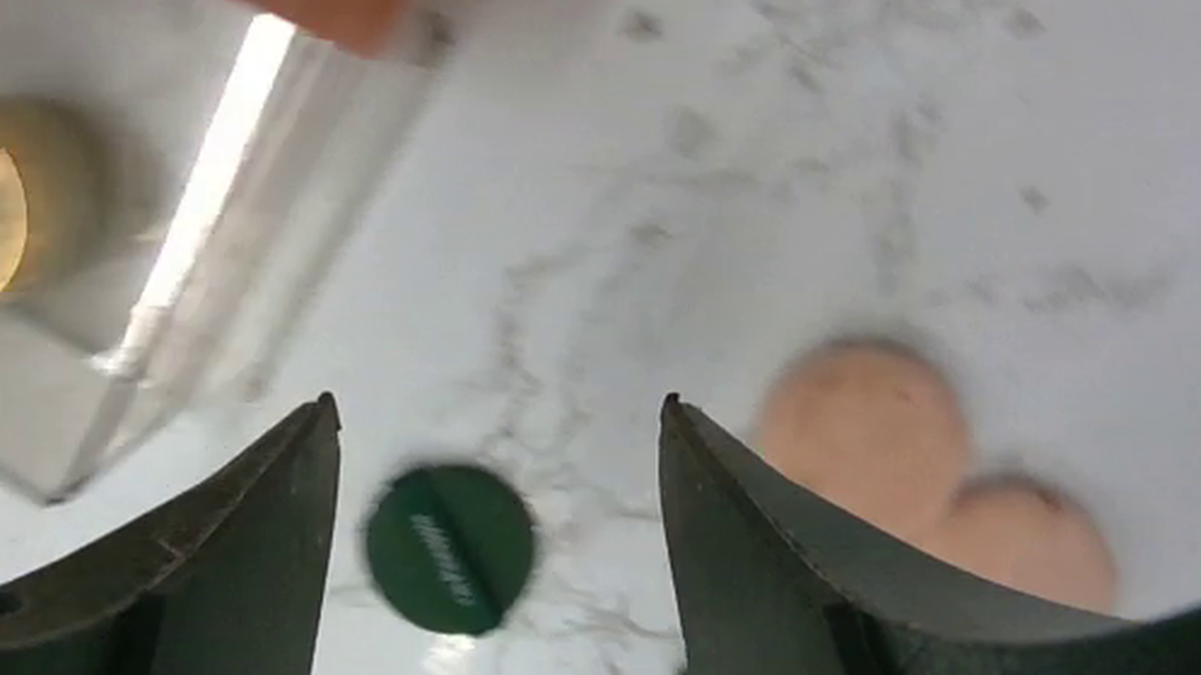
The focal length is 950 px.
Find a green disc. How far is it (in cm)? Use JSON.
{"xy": [452, 533], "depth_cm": 27.3}
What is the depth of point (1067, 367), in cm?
26.6
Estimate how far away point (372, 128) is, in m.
0.265
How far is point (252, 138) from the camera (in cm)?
26.7
